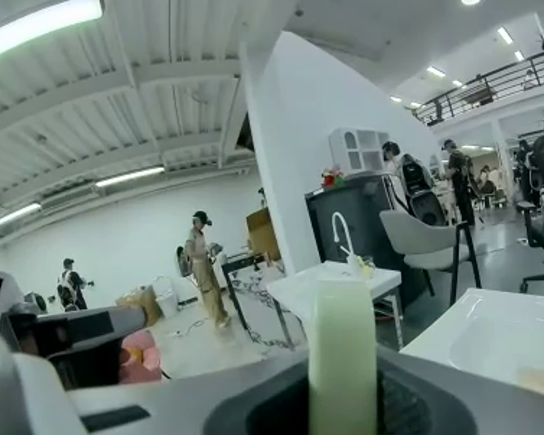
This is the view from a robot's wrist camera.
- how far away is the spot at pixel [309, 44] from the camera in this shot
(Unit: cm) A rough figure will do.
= 302
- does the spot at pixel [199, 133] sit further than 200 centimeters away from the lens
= yes
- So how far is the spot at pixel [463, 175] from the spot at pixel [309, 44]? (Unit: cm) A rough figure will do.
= 344
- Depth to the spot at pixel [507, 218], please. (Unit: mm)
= 2449
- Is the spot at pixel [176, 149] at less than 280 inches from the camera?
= yes
